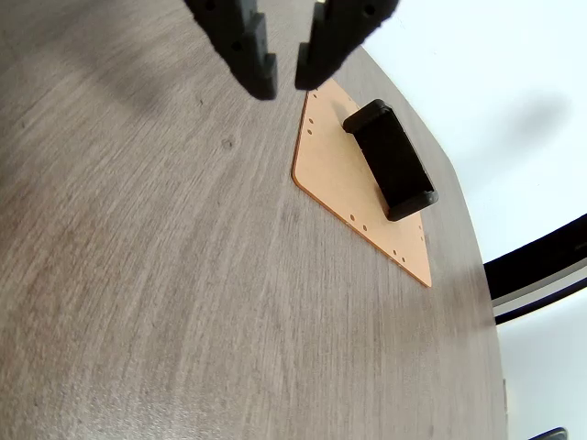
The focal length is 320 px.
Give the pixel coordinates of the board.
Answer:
(335, 174)

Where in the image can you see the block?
[392,159]

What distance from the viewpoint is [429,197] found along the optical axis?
0.298m

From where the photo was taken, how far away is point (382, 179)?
1.063 ft

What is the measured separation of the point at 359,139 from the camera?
328 millimetres
